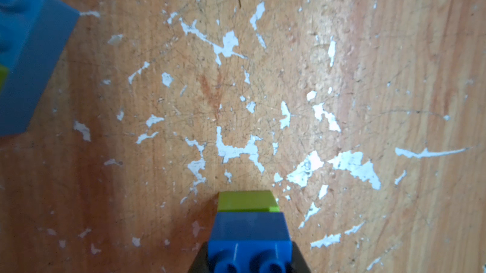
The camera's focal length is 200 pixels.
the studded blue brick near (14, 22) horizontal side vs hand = left
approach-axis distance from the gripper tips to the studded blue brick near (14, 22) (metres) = 0.030
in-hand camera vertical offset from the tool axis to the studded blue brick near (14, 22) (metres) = up: 0.090
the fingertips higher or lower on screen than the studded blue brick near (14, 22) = lower
